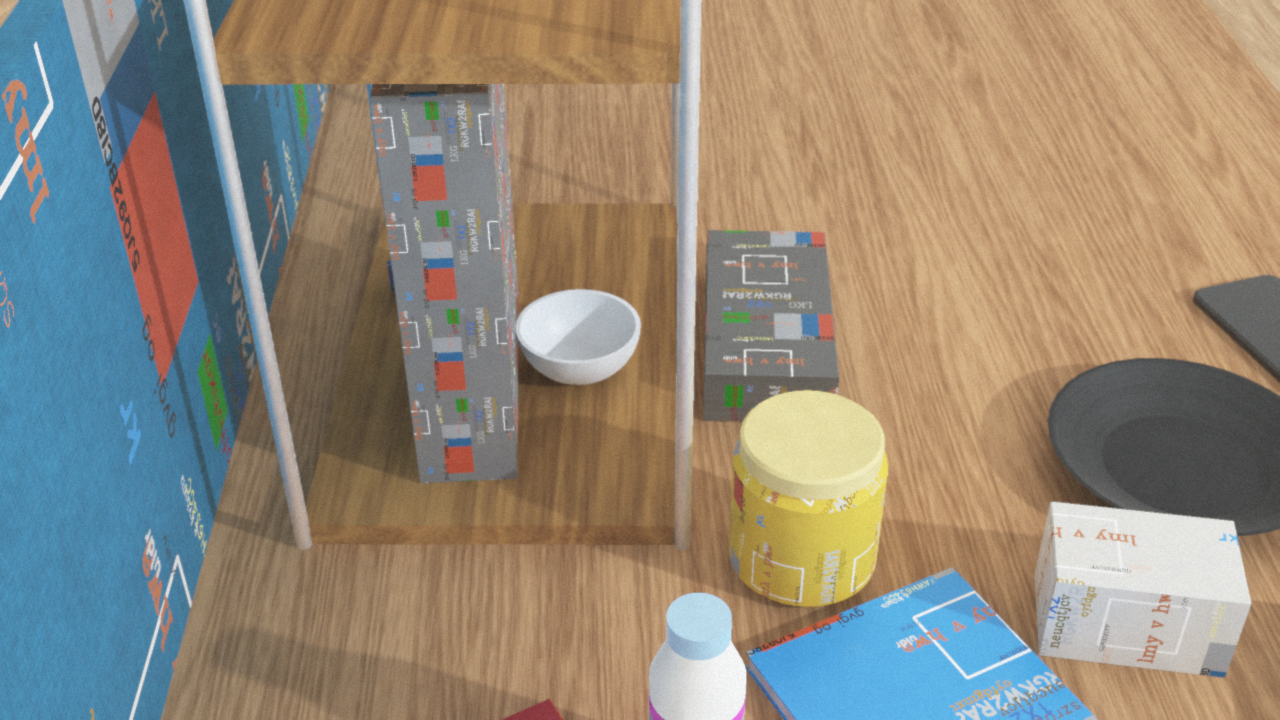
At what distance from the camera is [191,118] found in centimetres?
89.7

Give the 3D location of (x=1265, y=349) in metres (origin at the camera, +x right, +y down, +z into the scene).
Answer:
(0.439, -0.007, 1.039)

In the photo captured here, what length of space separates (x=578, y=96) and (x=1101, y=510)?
696mm

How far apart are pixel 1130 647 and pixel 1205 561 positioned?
0.204 feet

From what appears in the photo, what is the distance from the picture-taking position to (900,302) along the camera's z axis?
1101mm

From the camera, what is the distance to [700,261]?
114.6 cm

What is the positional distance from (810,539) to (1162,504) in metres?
0.252

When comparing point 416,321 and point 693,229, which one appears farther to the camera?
point 416,321

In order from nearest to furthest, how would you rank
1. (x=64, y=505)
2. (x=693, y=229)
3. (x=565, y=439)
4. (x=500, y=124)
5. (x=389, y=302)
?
1. (x=64, y=505)
2. (x=693, y=229)
3. (x=500, y=124)
4. (x=565, y=439)
5. (x=389, y=302)

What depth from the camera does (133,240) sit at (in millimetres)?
777

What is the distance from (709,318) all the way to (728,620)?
36.8cm

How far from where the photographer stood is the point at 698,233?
3.864ft

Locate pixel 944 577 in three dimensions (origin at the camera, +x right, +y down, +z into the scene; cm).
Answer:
(17.7, 12.6, 86.1)

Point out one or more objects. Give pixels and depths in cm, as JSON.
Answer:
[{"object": "bowl", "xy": [578, 335], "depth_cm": 103.2}, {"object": "jar", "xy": [807, 498], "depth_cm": 80.6}]

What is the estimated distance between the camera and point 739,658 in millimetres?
703

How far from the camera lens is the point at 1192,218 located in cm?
119.1

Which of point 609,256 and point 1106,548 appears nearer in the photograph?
point 1106,548

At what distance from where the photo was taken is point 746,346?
991 millimetres
